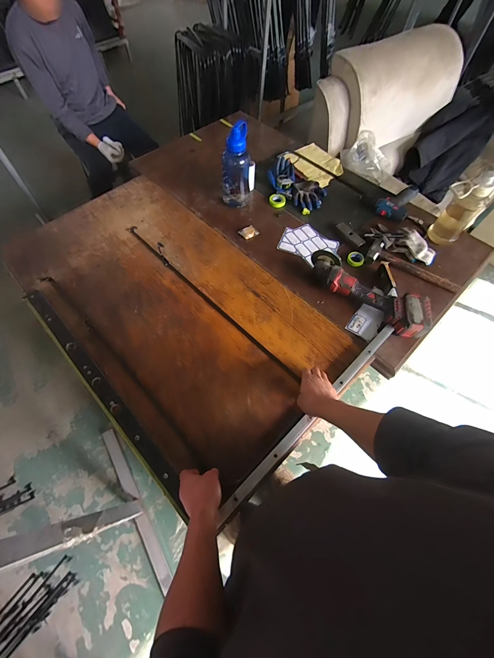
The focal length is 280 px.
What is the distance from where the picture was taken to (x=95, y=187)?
182.6 cm

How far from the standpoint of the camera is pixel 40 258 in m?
0.99

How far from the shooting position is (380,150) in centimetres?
165.4

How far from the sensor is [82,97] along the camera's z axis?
168.5 cm

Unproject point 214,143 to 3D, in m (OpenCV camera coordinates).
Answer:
(-0.161, -0.924, 1.380)

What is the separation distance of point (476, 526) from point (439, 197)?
7.589 ft

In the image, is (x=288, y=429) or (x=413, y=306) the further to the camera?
(x=413, y=306)

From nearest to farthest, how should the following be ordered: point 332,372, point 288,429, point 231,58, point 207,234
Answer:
point 288,429 < point 332,372 < point 207,234 < point 231,58

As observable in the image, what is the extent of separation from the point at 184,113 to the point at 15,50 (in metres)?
0.98

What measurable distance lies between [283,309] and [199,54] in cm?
191.2

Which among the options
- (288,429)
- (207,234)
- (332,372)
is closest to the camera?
(288,429)

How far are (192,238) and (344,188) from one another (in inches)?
25.97

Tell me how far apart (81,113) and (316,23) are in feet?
5.74

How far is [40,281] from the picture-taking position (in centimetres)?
93.1

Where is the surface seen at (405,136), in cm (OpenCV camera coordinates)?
(99.9, -121.6, 174.8)

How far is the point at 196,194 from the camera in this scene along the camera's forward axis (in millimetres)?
1134

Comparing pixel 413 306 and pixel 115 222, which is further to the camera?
pixel 115 222

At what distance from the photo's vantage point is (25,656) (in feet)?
3.43

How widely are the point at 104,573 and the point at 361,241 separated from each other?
168.7 cm

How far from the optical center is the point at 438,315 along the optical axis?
99.6 cm

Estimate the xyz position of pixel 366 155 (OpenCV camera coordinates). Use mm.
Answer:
(689, -996, 1591)

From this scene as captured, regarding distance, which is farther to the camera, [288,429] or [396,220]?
[396,220]

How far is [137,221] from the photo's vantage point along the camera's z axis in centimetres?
107.6
